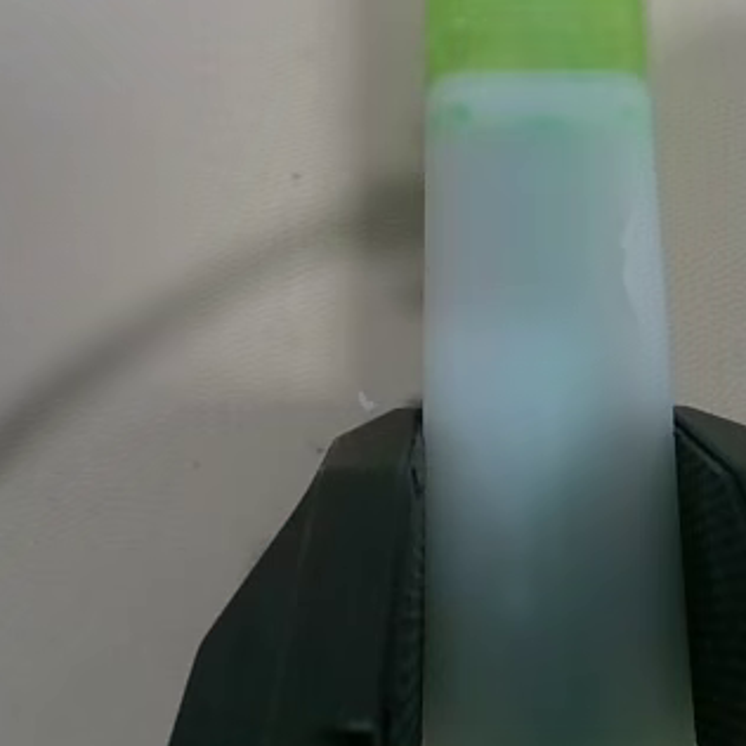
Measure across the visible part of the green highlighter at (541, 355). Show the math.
Physical span ≈ 2.4 cm
Edge pixels: (426, 355), (666, 355)
Span in pixels = 666 − 426 = 240 px
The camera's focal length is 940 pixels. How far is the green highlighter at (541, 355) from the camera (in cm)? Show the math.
Distance from the camera = focal length × physical span / span in pixels = 940 × 2.4 / 240 = 9.4 cm
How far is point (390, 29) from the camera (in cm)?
11.2
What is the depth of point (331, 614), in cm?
6.7
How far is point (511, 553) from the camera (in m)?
0.085
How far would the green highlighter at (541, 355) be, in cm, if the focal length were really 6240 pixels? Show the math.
Distance from the camera = focal length × physical span / span in pixels = 6240 × 2.4 / 240 = 62.4 cm
